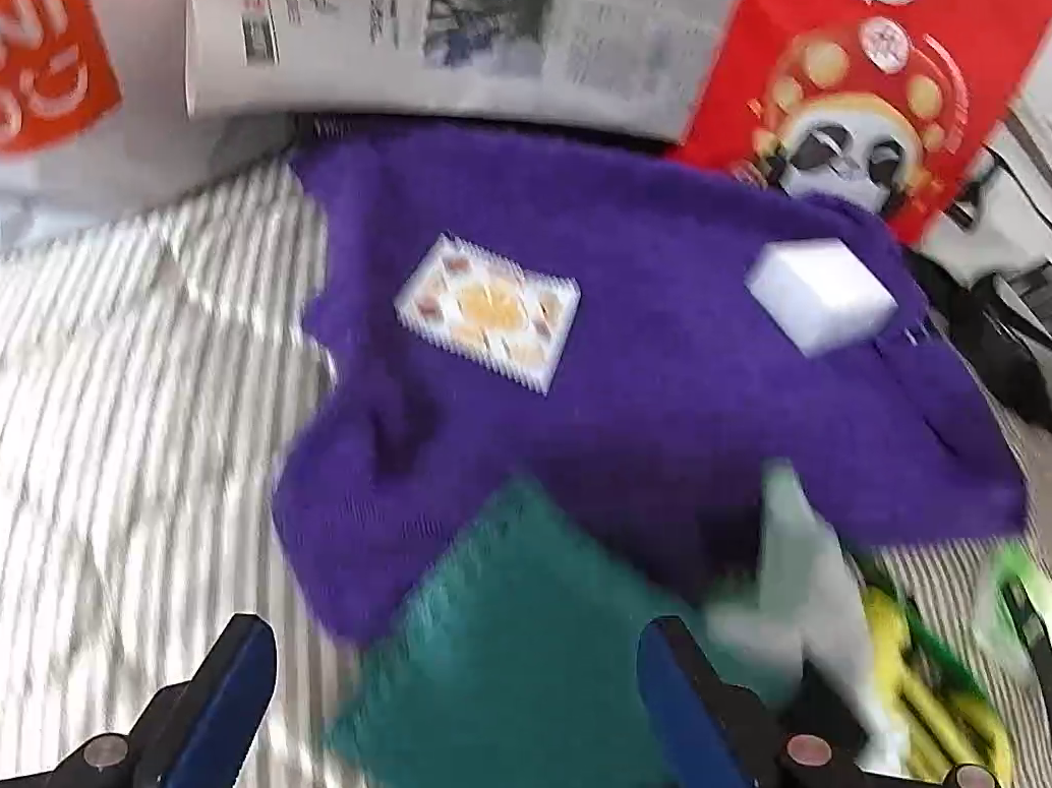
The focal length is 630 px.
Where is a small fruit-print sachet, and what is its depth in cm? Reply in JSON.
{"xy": [489, 312], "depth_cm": 25.1}
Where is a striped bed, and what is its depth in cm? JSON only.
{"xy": [79, 470], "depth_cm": 19.5}
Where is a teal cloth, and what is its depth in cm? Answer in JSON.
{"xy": [528, 724], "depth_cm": 14.4}
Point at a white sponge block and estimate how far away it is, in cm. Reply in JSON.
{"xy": [820, 294], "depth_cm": 26.7}
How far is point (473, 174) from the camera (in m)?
0.281
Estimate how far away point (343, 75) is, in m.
0.224
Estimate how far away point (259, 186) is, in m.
0.287
